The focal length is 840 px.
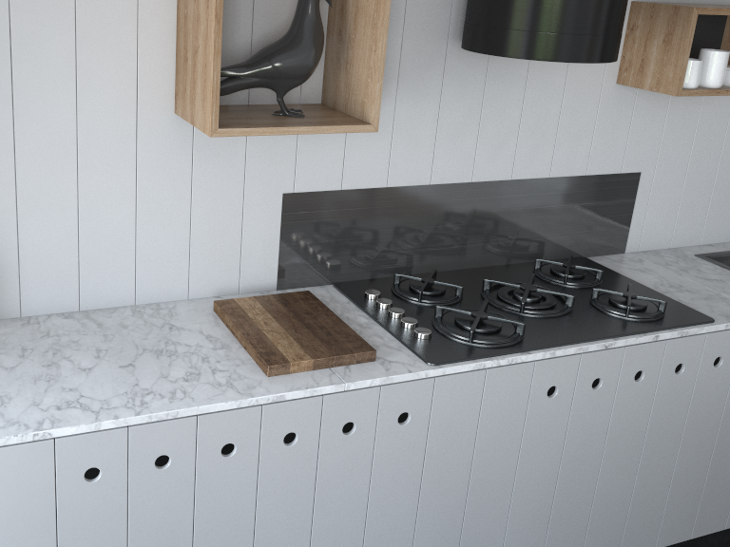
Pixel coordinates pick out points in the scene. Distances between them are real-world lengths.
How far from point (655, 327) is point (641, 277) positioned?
43 cm

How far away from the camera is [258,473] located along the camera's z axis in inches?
77.4

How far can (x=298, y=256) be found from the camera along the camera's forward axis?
8.11 ft

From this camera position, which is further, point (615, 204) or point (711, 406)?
point (615, 204)

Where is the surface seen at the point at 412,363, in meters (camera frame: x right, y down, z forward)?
(0.11, 0.22, 2.12)

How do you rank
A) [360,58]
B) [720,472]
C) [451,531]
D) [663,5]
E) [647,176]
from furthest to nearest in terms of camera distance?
[647,176] > [720,472] > [663,5] > [451,531] > [360,58]

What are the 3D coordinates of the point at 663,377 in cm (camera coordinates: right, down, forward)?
(85, 29, 253)

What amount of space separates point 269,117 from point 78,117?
479 mm

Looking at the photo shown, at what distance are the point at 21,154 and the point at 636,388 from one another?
1.79 m

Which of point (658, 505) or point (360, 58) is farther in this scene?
point (658, 505)

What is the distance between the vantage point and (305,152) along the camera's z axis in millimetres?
2360

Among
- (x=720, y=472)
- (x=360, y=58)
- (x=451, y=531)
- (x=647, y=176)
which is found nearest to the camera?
(x=360, y=58)

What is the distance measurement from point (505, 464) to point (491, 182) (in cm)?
88

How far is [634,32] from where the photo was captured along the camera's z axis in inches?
107

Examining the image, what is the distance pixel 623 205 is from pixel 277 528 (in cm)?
170

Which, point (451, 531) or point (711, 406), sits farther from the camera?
point (711, 406)

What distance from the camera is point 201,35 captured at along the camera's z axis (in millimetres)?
1886

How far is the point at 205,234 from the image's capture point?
2.30 metres

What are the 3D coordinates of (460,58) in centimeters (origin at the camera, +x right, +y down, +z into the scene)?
(28, -64, 249)

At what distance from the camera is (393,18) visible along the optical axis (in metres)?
2.34

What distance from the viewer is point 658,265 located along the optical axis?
9.92ft

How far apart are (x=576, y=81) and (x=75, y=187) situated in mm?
1601

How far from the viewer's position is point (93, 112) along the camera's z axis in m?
2.03
